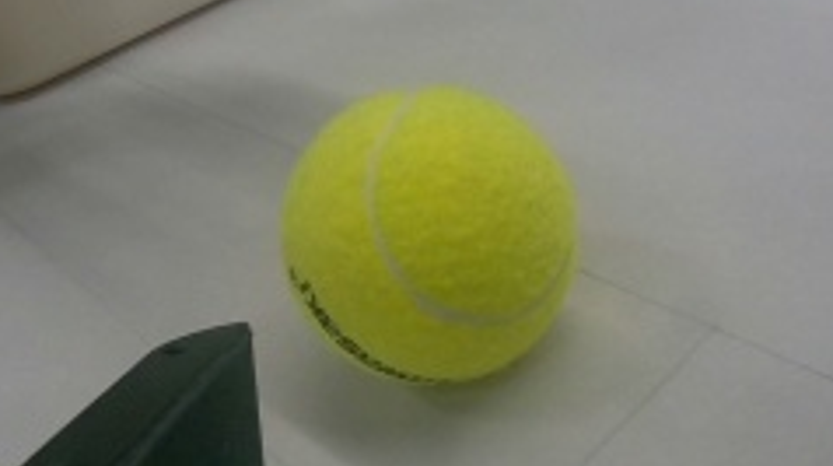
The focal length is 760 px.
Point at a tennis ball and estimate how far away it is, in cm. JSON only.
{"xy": [428, 218], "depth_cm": 14.0}
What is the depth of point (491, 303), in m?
0.149
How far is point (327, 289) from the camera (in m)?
0.150
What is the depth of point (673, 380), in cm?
17.6
